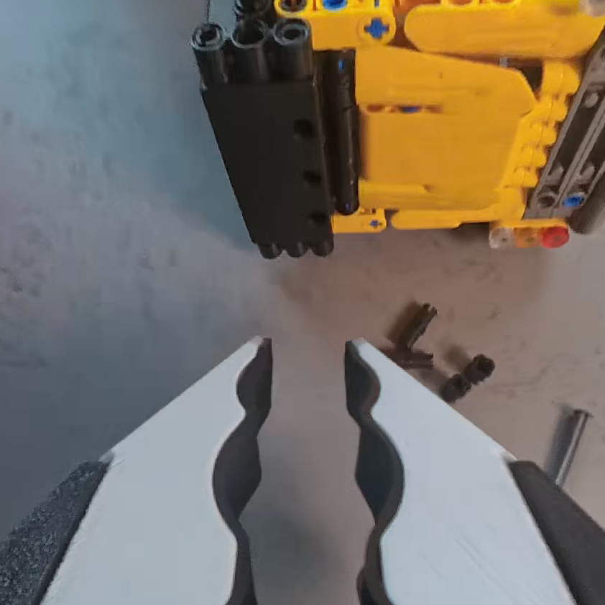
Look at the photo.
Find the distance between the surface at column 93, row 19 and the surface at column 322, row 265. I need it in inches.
5.0
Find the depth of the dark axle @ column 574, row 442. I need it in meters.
0.166
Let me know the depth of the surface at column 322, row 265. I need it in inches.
7.6
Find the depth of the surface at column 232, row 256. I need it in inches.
7.7
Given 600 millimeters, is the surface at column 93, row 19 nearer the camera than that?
yes
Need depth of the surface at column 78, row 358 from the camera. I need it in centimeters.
18.0
